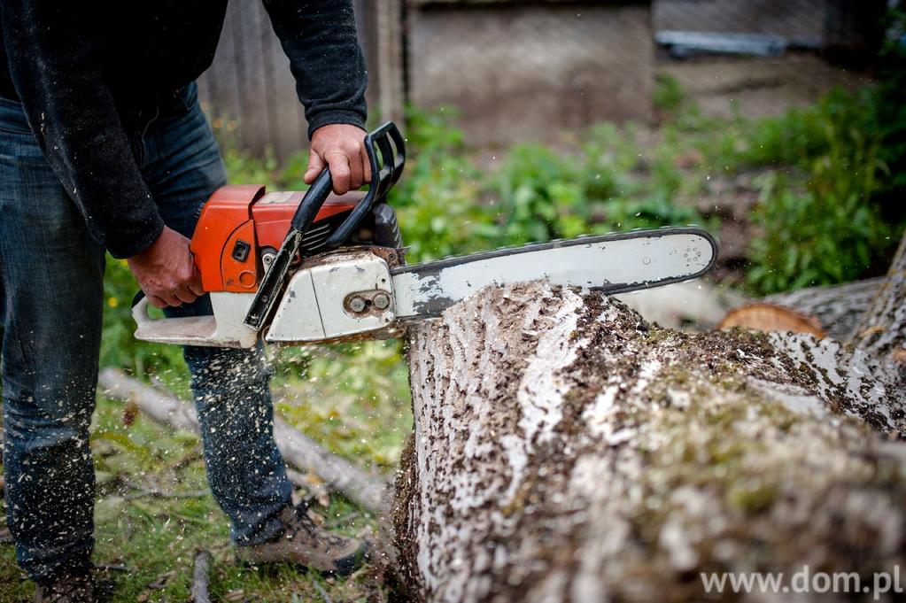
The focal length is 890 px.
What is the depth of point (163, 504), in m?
1.805
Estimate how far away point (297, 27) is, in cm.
154.2
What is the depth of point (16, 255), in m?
1.381
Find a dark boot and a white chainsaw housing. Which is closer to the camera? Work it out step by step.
Dark boot: at (307, 547), depth ≈ 164.8 cm
White chainsaw housing: at (299, 308), depth ≈ 138.3 cm
Depths: 138.3 < 164.8
Closer to the camera: white chainsaw housing
